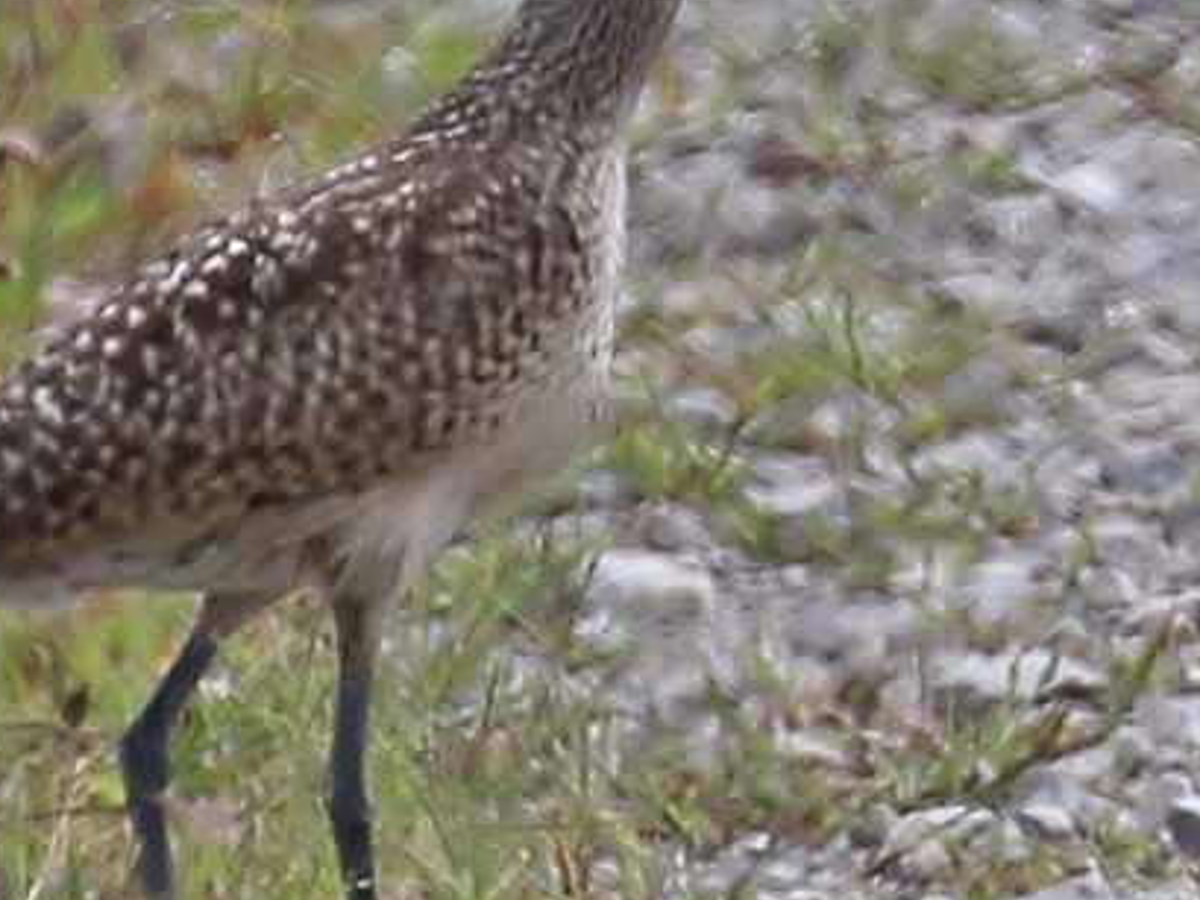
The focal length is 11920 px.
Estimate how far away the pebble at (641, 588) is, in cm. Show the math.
Edge pixels: (584, 589), (716, 592)
Physical size: about 13.5 cm
Apparent size = sqrt((716 - 584)^2 + (592 - 589)^2) = 132 px
Depth = focal length * physical size / apparent size = 11920 * 13.5 / 132 = 1219.1 cm
